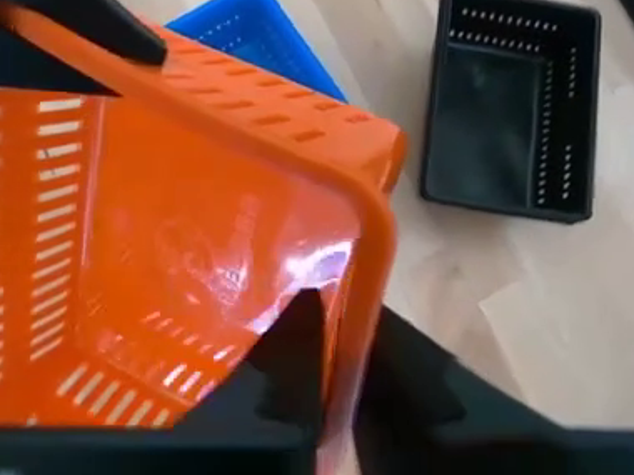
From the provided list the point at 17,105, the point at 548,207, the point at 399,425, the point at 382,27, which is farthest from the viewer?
the point at 382,27

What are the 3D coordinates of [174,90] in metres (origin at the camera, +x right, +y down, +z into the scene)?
(-0.024, -0.024, 0.088)

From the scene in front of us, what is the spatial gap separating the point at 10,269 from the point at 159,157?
0.190 feet

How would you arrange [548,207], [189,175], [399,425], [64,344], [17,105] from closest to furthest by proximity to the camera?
[399,425] → [17,105] → [189,175] → [64,344] → [548,207]

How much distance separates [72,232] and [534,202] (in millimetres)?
334

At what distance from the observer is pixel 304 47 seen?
349 millimetres

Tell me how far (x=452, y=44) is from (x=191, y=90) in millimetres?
383

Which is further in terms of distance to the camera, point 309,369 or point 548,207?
point 548,207

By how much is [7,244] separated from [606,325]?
0.426m

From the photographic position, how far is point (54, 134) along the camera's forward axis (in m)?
0.155

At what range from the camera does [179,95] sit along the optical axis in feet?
0.287

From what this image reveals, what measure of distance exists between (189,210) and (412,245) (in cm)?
27.3

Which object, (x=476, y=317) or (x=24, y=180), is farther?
(x=476, y=317)

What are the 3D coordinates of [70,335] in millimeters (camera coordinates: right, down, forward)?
(-92, 37, 198)

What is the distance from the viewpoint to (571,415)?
0.422 m

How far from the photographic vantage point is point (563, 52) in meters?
0.407

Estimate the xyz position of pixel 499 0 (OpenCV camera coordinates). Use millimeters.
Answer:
(128, -167, 385)

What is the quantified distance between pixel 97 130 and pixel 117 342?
8.0cm

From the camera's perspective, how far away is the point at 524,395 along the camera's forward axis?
1.372ft

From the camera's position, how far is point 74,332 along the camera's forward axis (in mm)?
198

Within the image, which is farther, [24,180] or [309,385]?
[24,180]

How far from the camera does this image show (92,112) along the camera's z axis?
0.163 metres

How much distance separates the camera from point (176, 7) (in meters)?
0.419
